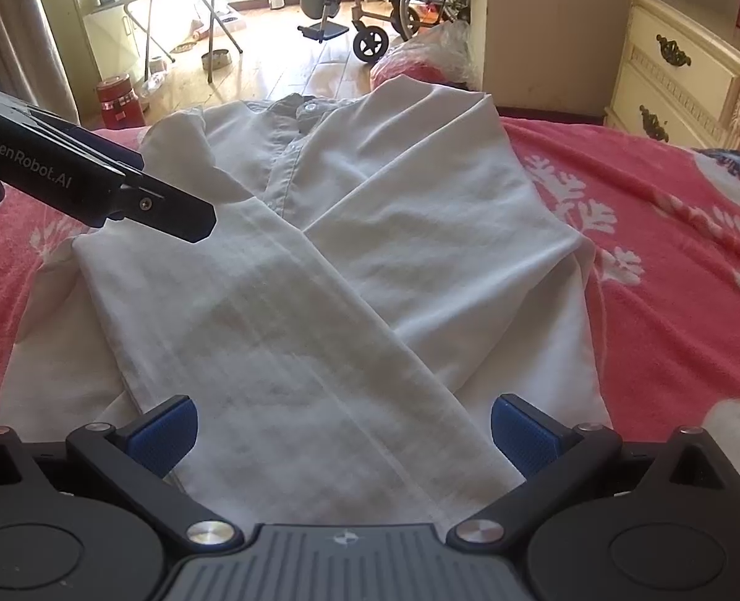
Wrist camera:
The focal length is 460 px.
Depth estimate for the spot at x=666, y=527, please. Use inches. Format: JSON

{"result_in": 2.1}

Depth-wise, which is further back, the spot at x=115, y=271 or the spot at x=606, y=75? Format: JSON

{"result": "spot at x=606, y=75"}

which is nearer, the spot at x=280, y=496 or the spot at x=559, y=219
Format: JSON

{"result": "spot at x=280, y=496"}

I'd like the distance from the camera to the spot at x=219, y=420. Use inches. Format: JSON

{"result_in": 9.6}

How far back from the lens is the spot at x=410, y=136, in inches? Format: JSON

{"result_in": 15.5}

